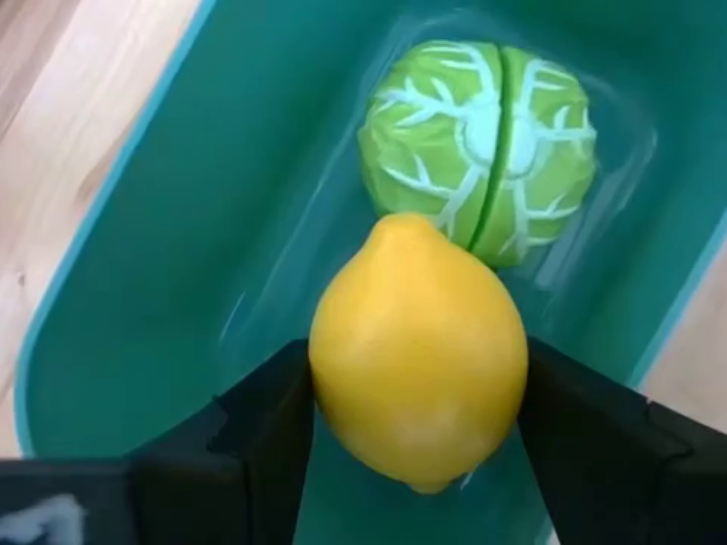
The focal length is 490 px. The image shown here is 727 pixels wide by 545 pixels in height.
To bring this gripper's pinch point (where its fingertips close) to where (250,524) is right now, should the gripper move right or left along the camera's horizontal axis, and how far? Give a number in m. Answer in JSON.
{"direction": "left", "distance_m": 0.025}

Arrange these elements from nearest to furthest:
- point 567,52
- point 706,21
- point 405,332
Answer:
point 405,332 → point 706,21 → point 567,52

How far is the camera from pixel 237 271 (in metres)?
0.14

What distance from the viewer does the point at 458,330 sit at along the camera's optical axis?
0.263 ft

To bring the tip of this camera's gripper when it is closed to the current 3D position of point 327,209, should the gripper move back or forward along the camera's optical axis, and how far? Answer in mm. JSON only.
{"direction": "forward", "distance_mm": 33}

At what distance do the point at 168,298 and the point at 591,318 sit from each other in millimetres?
104

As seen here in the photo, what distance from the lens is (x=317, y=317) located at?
93mm

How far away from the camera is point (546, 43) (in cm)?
13.4

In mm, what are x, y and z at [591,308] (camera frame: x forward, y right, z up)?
(124, 58, -9)

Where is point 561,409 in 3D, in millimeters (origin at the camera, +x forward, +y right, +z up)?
(80, 33, -23)

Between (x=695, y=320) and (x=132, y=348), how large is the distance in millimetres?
142

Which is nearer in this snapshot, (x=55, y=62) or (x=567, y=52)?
(x=567, y=52)

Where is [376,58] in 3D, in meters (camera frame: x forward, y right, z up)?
(0.141, 0.004, 0.062)

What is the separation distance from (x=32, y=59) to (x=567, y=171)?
0.557 feet

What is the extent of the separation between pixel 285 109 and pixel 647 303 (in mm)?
94

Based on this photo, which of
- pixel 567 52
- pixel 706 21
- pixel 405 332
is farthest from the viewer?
pixel 567 52

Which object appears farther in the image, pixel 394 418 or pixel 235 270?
pixel 235 270

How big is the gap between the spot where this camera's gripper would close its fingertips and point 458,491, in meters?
0.05

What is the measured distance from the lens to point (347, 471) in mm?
135

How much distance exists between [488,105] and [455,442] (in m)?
0.06

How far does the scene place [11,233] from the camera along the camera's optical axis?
158 mm

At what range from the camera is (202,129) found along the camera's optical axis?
0.10 metres

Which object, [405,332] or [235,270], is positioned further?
[235,270]

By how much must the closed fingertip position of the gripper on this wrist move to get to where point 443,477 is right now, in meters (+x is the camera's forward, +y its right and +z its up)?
(-0.023, 0.003, -0.017)

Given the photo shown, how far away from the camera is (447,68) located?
101 millimetres

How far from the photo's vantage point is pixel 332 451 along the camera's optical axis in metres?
0.14

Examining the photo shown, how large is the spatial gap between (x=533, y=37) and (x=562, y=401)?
0.10 m
